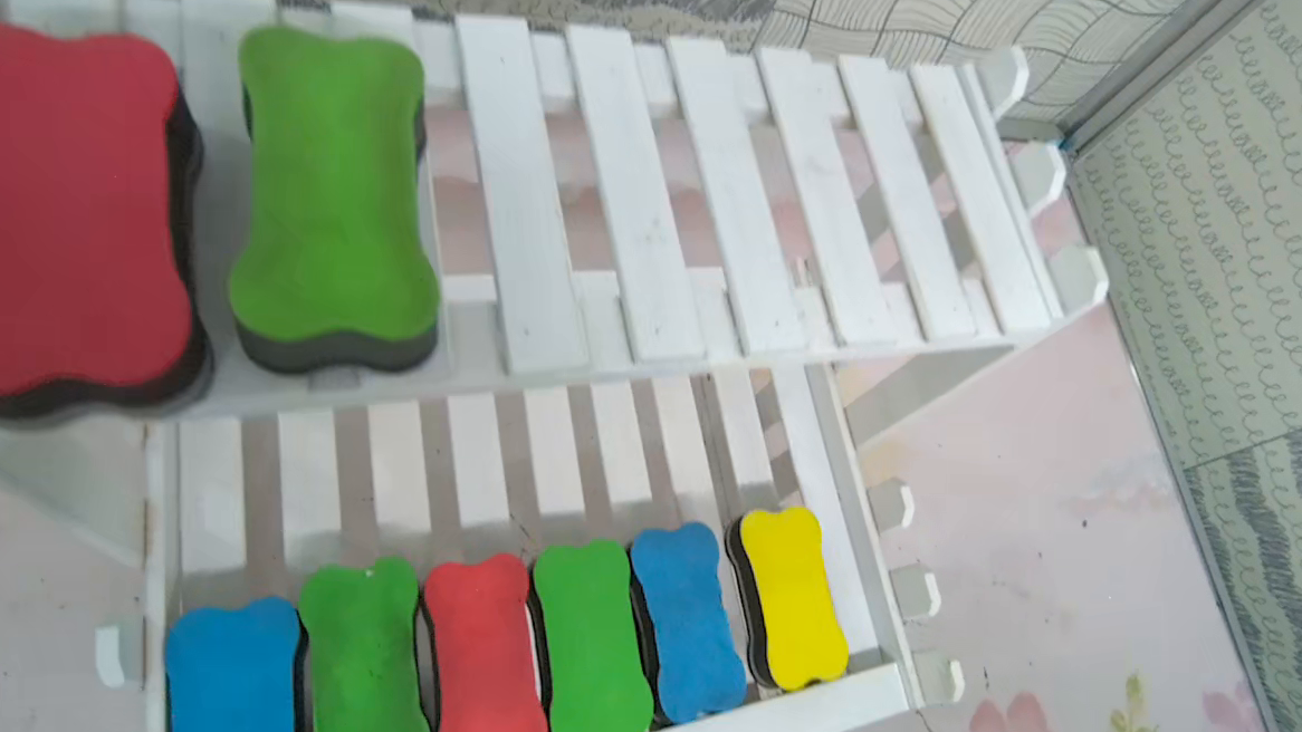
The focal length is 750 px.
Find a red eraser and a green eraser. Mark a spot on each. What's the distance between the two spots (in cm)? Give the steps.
Red eraser: at (54, 209), depth ≈ 13.5 cm
Green eraser: at (334, 195), depth ≈ 15.3 cm
Difference across the image ≈ 4.1 cm
Depth difference = 15.3 - 13.5 = 1.8 cm
Total distance = √(difference across the image² + depth difference²) = √(4.1² + 1.8²) = 4.5 cm
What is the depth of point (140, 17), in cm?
17.7
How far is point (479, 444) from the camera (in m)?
0.32
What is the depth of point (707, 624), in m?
0.30
